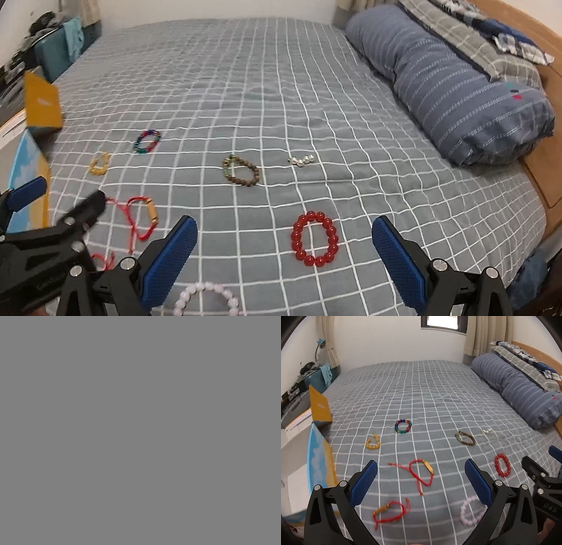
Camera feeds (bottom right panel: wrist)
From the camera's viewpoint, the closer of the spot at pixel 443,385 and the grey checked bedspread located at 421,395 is the grey checked bedspread located at 421,395.
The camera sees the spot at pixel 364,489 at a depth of 2.9 inches.
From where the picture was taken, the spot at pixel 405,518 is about 6.6 inches away.
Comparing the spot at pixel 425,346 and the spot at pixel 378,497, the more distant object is the spot at pixel 425,346.
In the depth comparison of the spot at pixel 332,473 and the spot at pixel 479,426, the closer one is the spot at pixel 332,473.
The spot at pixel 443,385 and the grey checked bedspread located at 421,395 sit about 8.5 inches from each other.
